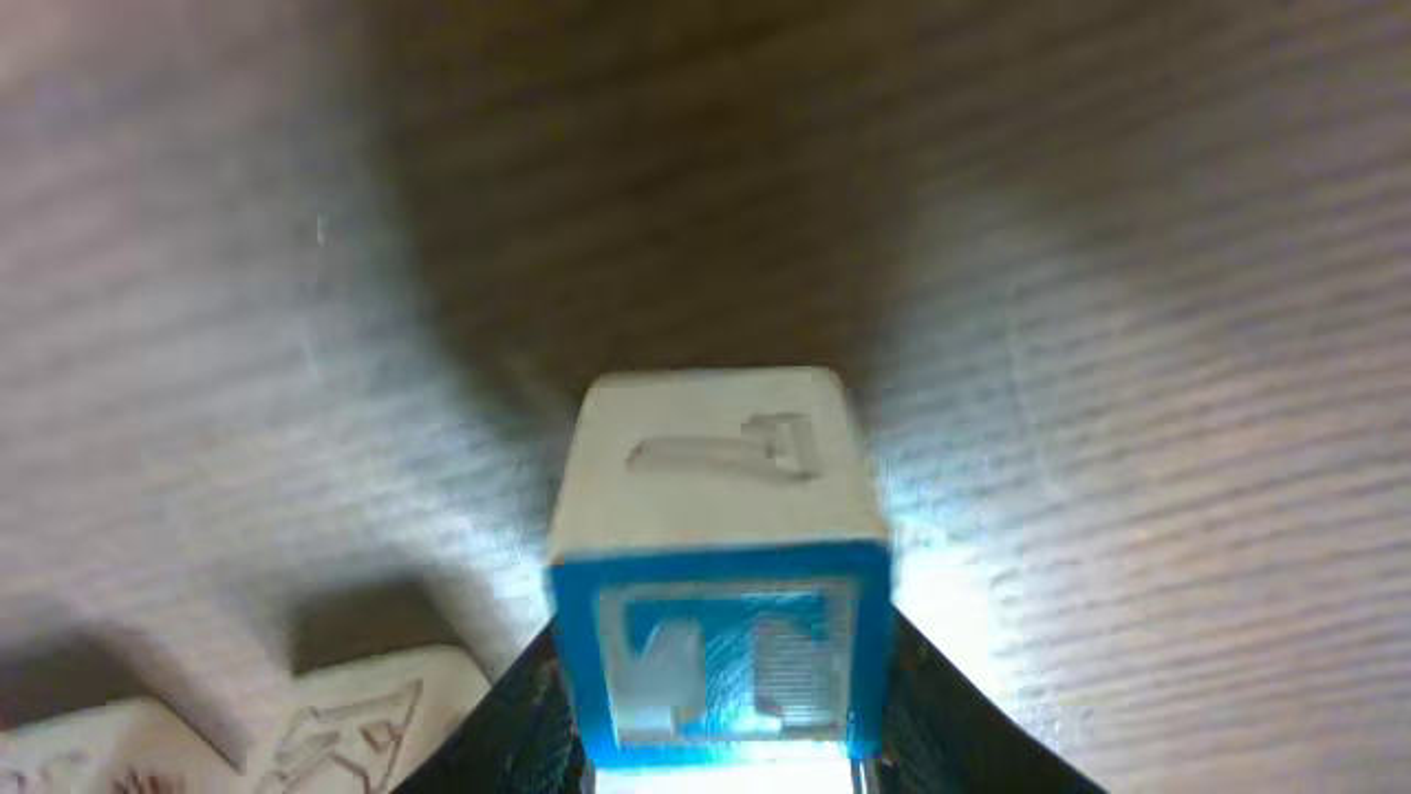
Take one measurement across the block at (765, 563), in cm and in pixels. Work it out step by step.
Real span ≈ 3.1 cm
Opposite edges: (549, 574), (888, 558)
Span in pixels = √((888 - 549)² + (574 - 558)²) = 339 px
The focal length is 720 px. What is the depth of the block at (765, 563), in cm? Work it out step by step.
Distance = focal length × real span / span in pixels = 720 × 3.1 / 339 = 6.6 cm
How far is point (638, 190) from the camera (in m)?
0.075
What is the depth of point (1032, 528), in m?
0.097
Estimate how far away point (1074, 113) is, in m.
0.071
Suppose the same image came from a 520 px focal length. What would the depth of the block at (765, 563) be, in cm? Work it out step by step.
Distance = focal length × real span / span in pixels = 520 × 3.1 / 339 = 4.8 cm
